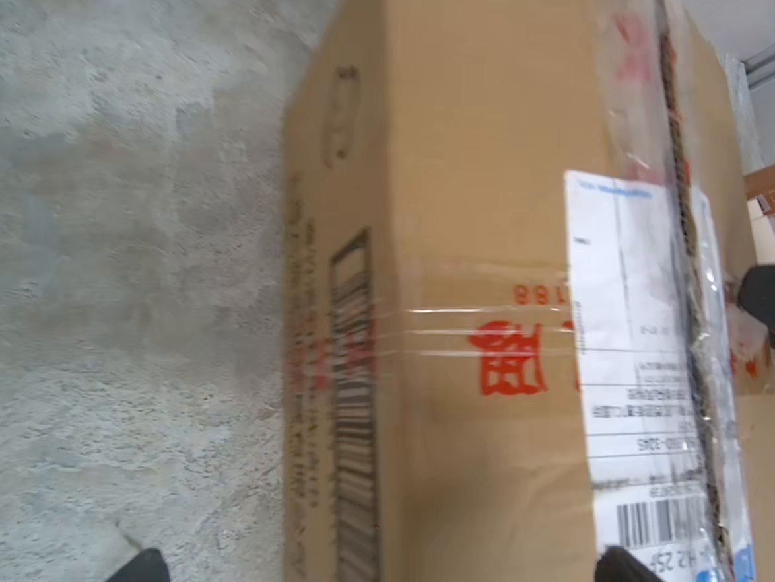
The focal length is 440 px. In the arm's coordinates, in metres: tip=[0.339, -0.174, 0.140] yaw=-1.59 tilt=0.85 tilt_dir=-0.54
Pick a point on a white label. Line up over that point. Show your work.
White label: pixel (632, 335)
Going straight down, the gripper lands at: (234, 501)
Offset right in the image ≈ 0.083 m
Offset up in the image ≈ 0.054 m
Image right, in the arm's axes = (cos(yaw), sin(yaw)) = (cos(-1.59), sin(-1.59)) = (-0.019, -1.000)
Image up, in the arm's axes = (-sin(yaw), cos(yaw)) = (1.000, -0.019)
Move = offset right · image right + offset up · image up = 0.083 · (-0.019, -1.000) + 0.054 · (1.000, -0.019) = (0.052, -0.084) m
New position = tip + move = (0.339, -0.174) + (0.052, -0.084) = (0.391, -0.258) m
Distance to move = √(0.052² + (-0.084)²) = 0.099 m
Already lined up (within 0.02 m)? 0.099 ≥ 0.02, so no
